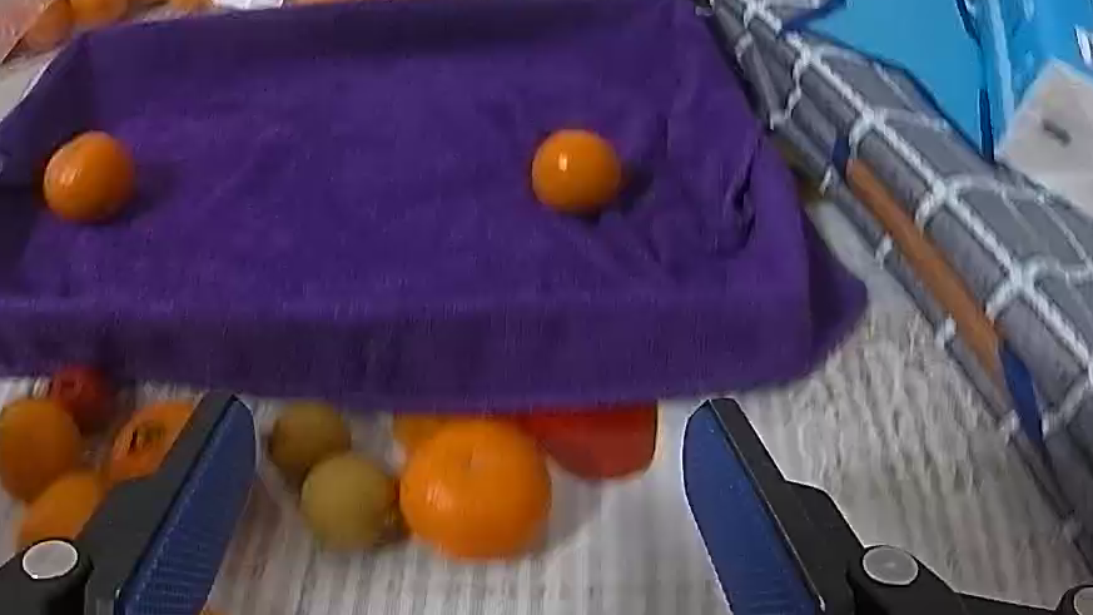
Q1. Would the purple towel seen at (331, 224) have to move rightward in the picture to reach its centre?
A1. yes

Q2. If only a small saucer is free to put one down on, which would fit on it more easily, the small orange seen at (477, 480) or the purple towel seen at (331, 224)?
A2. the small orange

